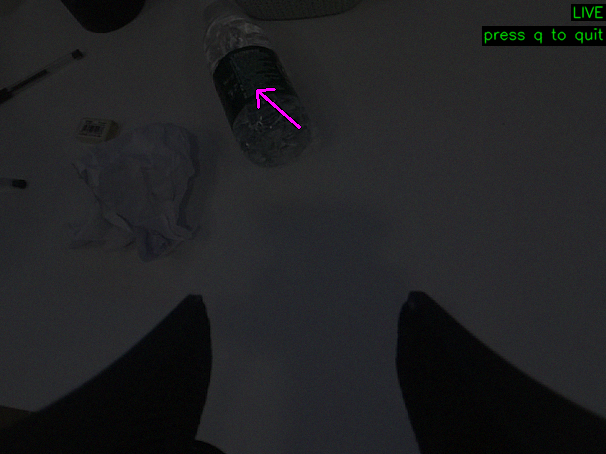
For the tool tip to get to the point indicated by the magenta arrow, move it 1 in to the left, 0 in up and 10 in forward.
